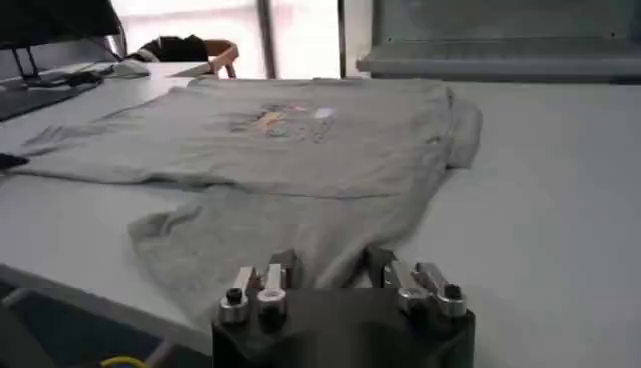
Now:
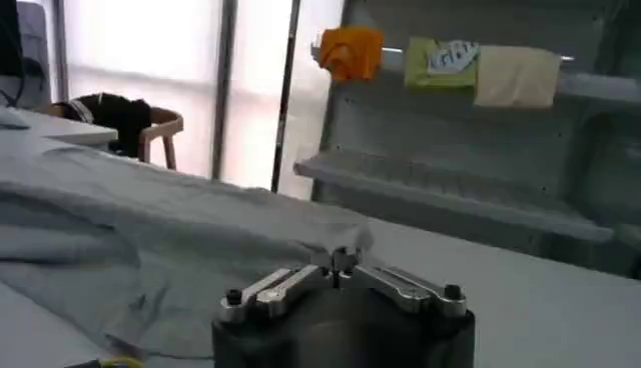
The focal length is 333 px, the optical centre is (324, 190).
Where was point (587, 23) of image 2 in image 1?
out of view
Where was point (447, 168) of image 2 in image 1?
[503, 36]
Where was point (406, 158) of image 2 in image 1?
[459, 35]
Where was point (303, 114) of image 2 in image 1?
[349, 13]
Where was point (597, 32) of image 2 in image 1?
out of view
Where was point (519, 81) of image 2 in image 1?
out of view
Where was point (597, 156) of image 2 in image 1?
out of view
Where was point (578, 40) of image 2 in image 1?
out of view
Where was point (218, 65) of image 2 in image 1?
out of view
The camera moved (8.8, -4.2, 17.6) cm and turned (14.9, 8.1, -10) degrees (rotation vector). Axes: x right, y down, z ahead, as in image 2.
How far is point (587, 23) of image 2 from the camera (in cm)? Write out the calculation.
Match in image 1: out of view, so can't triangulate
Estimated depth ≈ 108.9 cm
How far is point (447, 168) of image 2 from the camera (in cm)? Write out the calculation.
Match in image 1: (503, 36)
Lens distortion: small
With the camera's turn undone = (503, 36) rotated by (-14.9, -8.1, 10) degrees = (450, 162)
Parallax in y = 162 − 168 = -6 px, too small to triangulate
Estimated depth ≈ 130.2 cm
